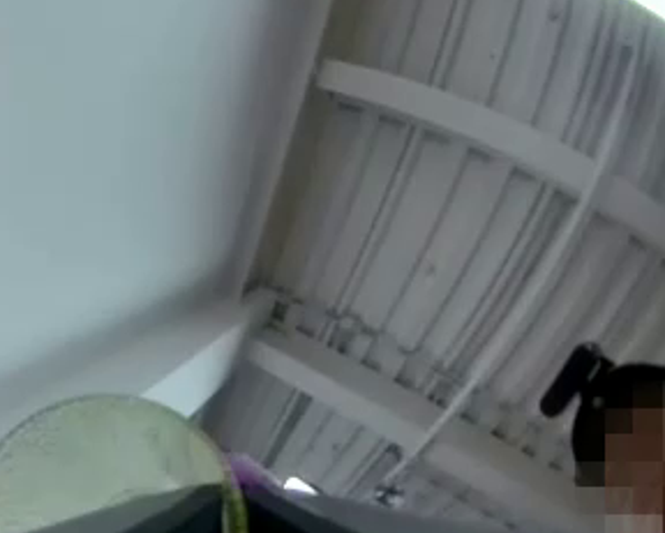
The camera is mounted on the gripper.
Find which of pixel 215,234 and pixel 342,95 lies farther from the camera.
pixel 342,95

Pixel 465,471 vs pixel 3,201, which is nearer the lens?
pixel 3,201

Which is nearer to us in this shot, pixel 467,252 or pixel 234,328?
pixel 234,328

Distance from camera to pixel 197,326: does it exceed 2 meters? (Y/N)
N.

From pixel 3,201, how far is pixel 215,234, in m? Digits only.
1.08

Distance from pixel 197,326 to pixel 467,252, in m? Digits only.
1.48

